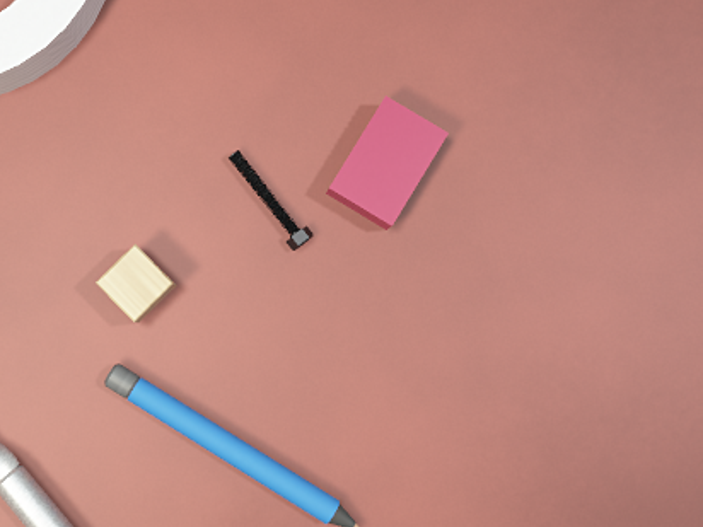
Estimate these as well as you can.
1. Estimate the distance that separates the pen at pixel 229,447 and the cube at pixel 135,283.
It's about 6.2 cm.
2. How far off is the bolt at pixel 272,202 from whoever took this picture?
The camera is 38.0 cm from the bolt at pixel 272,202.
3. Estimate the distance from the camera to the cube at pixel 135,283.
It's about 36.1 cm away.
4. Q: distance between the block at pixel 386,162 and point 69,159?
Roughly 10.8 cm.
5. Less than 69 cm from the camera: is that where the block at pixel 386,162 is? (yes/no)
yes
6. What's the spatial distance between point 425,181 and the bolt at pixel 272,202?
~5.3 cm
